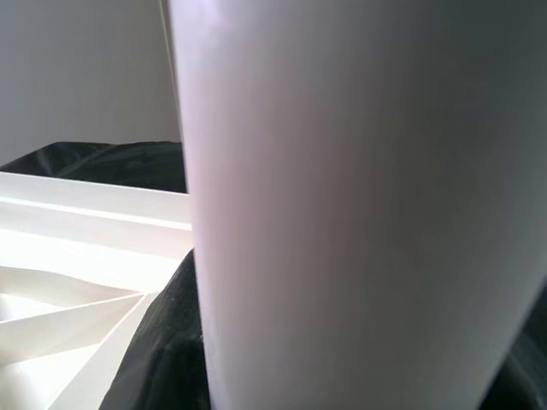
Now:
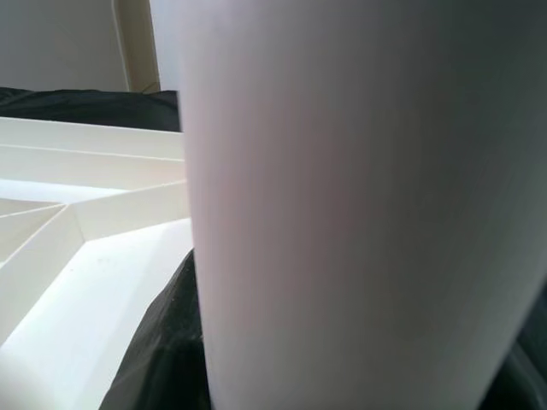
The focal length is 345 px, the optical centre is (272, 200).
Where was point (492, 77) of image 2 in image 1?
out of view
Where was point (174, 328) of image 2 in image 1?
on the gripper
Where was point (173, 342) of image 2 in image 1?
on the gripper
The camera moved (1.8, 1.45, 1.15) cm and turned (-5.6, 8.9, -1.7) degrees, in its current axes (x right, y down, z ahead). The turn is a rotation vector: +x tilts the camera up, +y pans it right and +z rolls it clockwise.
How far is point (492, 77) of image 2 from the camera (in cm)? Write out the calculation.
Match in image 1: out of view, so can't triangulate
Depth by eye ≈ 4.0 cm
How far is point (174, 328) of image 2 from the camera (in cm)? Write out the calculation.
Match in image 1: it moves with the camera, so can't triangulate
Depth by eye ≈ 6.0 cm
